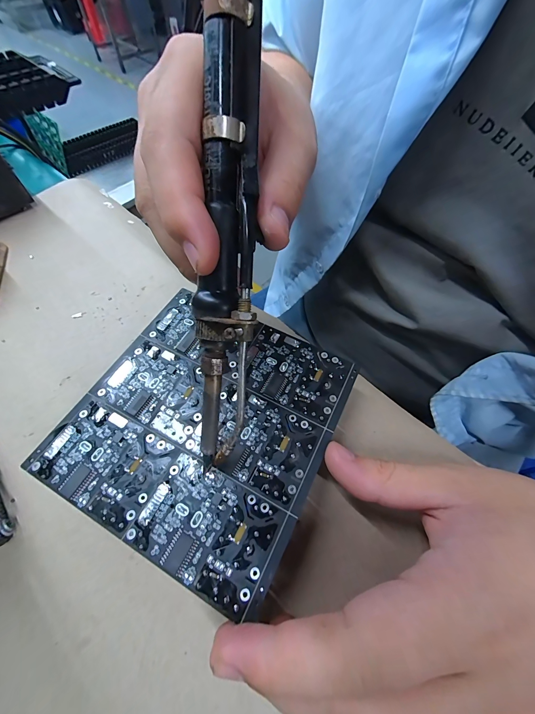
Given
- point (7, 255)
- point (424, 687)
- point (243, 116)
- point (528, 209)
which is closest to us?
point (424, 687)

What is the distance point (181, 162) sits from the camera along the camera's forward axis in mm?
104

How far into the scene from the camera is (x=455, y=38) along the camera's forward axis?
14.3cm

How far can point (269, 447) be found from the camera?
0.154 m

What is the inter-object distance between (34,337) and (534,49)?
1.130ft

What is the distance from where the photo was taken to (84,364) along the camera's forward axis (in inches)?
8.20

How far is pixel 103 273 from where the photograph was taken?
0.253 m

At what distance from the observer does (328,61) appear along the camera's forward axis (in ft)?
0.608

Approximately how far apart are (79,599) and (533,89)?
1.116ft

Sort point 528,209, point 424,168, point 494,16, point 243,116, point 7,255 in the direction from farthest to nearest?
1. point 7,255
2. point 424,168
3. point 528,209
4. point 494,16
5. point 243,116

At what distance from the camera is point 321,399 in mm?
168

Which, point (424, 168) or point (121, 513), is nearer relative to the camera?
point (121, 513)

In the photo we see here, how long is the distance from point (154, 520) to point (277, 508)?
59 mm

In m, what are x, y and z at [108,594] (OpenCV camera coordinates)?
(-0.080, 0.119, 0.143)

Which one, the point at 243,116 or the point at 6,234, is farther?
the point at 6,234

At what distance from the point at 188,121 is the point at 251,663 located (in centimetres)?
18.7

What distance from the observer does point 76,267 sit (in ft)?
0.847

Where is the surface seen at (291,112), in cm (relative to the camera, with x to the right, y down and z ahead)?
(1.1, -11.7, 13.7)

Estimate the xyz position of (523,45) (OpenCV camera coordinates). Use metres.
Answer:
(0.123, -0.150, 0.137)

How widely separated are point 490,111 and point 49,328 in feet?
1.068

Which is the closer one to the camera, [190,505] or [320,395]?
[190,505]

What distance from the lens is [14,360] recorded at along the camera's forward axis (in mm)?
211

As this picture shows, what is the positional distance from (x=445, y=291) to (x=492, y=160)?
0.088 meters
